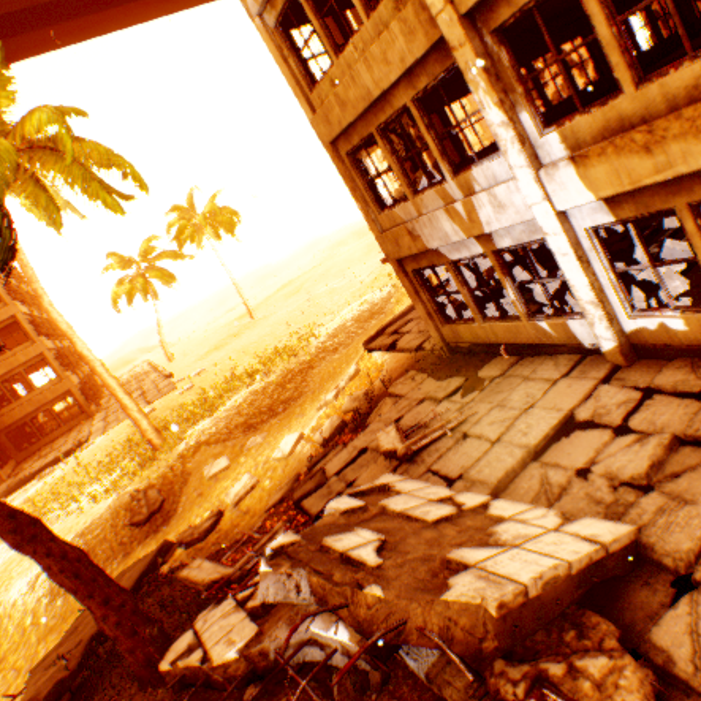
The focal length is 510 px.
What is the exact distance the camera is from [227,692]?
18.5 feet

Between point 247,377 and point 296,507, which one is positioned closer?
point 296,507

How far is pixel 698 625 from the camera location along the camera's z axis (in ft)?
13.3

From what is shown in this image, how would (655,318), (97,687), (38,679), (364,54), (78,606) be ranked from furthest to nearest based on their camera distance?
(78,606), (38,679), (97,687), (364,54), (655,318)

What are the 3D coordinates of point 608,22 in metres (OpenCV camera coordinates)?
(2.88, -3.65, 5.08)

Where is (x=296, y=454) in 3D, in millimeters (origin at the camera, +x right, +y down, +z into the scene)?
(-1404, 2755, 14364)

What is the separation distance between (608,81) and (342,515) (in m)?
15.5

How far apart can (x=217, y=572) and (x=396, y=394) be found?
17.2ft

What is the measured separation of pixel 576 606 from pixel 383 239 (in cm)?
852

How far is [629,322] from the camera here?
7381 millimetres

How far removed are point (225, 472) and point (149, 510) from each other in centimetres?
237

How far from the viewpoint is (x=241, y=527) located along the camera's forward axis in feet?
42.7

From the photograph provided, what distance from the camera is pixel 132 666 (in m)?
8.12

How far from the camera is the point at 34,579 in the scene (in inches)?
646

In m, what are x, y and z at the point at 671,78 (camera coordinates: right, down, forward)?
(3.44, -2.91, 4.89)

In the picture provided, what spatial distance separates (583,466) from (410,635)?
3577 millimetres

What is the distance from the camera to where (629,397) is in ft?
23.0

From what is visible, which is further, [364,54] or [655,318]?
[364,54]

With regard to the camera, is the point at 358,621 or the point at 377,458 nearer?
the point at 358,621

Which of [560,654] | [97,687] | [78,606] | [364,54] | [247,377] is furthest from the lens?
[247,377]

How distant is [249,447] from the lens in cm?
1788

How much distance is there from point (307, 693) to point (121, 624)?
3.25 meters

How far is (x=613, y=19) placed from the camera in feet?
16.6
